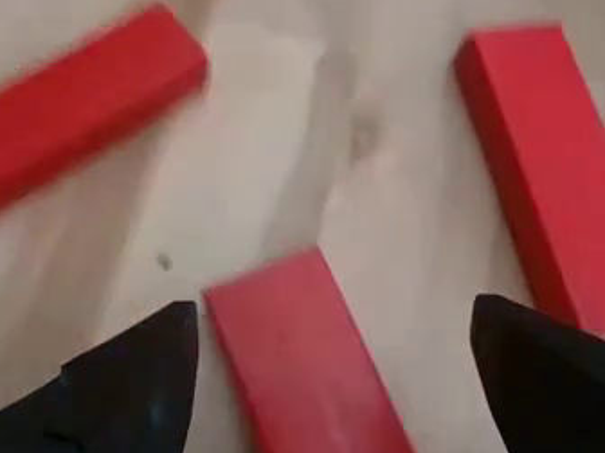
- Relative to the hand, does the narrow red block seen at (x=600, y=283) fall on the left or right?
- Looks like right.
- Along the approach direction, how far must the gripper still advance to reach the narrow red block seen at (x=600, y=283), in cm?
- About 2.5 cm along the axis.
